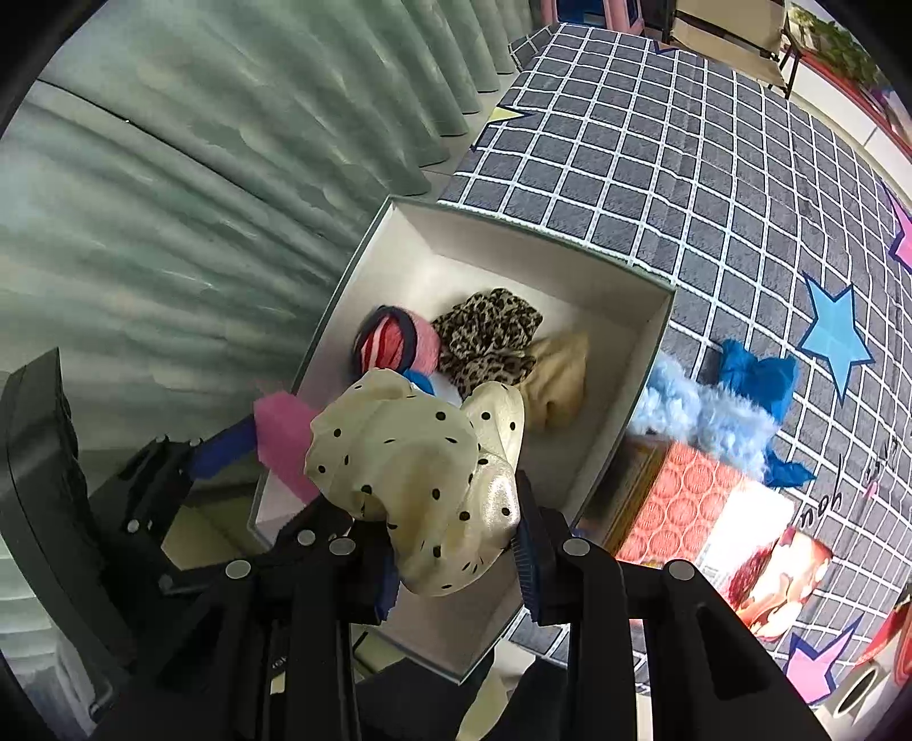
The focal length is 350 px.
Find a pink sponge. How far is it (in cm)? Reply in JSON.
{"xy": [283, 418], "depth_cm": 16.0}
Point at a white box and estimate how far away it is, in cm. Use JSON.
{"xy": [422, 258], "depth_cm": 29.8}
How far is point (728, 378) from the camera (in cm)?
20.8
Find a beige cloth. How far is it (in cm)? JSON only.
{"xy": [552, 392], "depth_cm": 22.4}
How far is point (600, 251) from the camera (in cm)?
26.7
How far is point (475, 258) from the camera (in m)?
0.274
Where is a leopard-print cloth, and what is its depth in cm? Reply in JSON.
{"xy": [485, 333], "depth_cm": 24.2}
